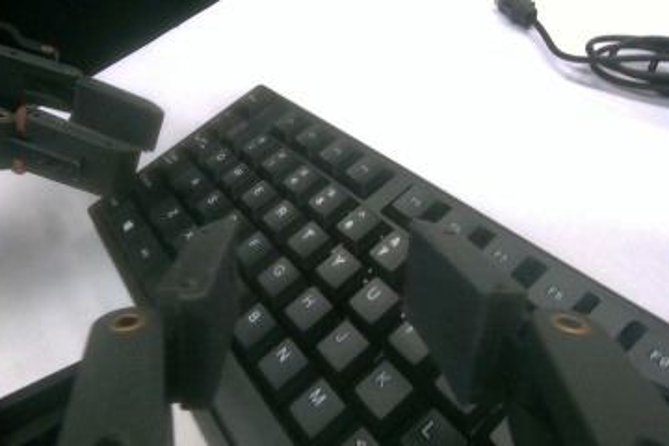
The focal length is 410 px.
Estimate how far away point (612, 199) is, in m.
0.16
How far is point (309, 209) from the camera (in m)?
0.18
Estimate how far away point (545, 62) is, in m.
0.22
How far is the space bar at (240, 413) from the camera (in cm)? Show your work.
True size ≈ 1.6 cm
Edge pixels: (221, 427), (261, 400)
Apparent size = √((261 - 221)² + (427 - 400)²) = 48 px
Distance = focal length × true size / apparent size = 410 × 1.6 / 48 = 13.7 cm
